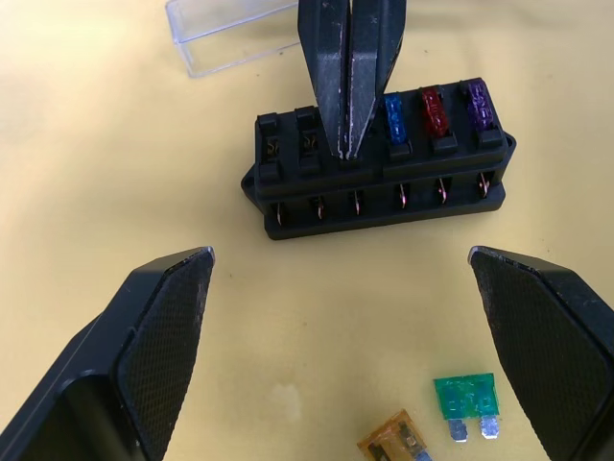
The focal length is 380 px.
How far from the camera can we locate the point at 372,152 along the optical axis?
0.442 feet

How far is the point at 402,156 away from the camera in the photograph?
0.423 ft

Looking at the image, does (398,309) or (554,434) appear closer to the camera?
(554,434)

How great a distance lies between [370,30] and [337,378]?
0.115 m

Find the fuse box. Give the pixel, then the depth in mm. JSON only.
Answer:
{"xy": [380, 163], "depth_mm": 133}

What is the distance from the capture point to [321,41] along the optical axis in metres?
0.118

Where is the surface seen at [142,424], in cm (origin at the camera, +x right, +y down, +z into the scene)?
(-2.7, 3.3, 6.2)

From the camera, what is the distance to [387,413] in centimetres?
12.4

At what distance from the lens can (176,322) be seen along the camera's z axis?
75 millimetres

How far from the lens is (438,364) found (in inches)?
5.04

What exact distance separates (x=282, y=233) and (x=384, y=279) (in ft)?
0.143

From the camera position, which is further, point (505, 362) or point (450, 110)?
point (450, 110)

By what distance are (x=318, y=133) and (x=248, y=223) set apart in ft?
0.169

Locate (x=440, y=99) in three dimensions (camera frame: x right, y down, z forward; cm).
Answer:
(5.0, -4.7, 13.9)

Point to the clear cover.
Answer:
(224, 34)

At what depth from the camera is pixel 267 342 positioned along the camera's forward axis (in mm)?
141

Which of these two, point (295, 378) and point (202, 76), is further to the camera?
point (202, 76)

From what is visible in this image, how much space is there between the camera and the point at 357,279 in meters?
0.148

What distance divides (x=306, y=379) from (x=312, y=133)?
0.090m
